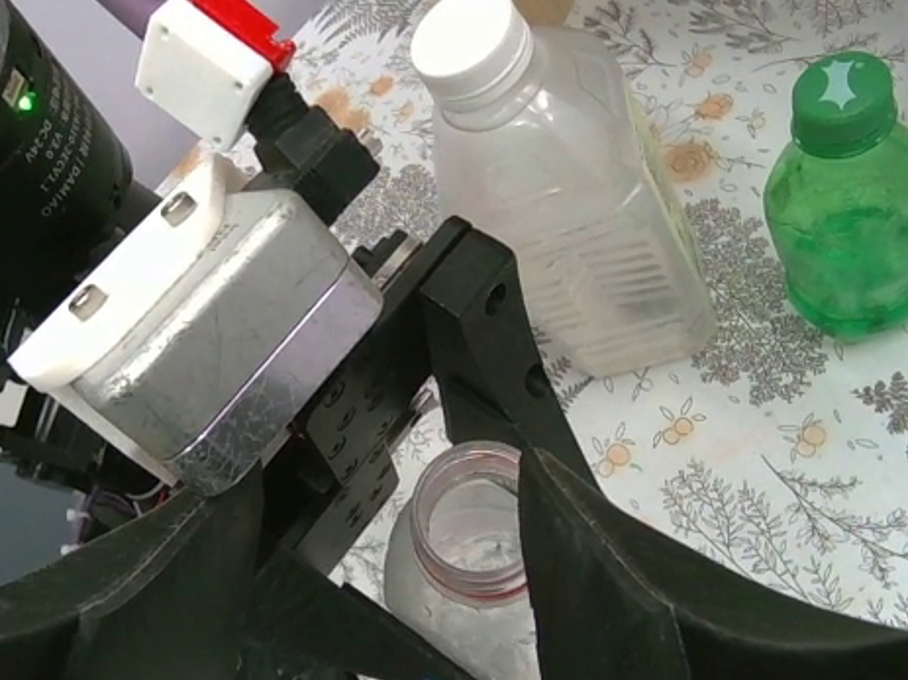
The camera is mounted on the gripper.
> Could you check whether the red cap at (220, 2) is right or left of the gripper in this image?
left
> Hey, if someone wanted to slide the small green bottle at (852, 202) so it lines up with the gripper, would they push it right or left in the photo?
left
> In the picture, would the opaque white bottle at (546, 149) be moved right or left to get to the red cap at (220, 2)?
left
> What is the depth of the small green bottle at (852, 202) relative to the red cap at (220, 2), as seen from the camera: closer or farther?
farther
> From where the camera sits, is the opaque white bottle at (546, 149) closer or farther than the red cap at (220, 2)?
farther
